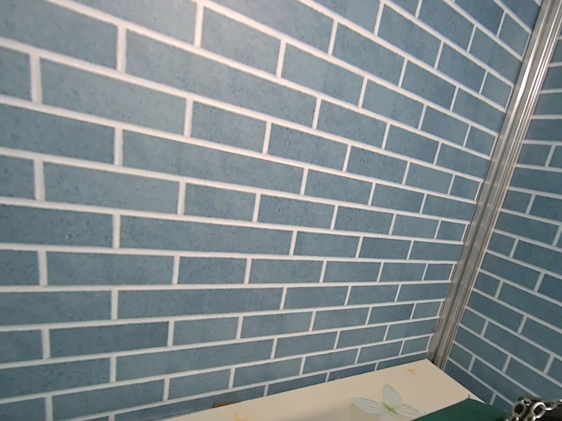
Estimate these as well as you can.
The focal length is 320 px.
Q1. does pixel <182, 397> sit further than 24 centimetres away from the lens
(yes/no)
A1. yes

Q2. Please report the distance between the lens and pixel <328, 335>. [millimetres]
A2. I'd say 522 millimetres.

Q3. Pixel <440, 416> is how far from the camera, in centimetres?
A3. Its depth is about 18.5 centimetres.

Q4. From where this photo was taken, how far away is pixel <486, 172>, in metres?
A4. 0.610 metres or so.

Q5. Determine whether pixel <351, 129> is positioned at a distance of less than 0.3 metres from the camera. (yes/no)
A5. no

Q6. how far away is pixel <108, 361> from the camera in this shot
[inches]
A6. Roughly 14.8 inches.

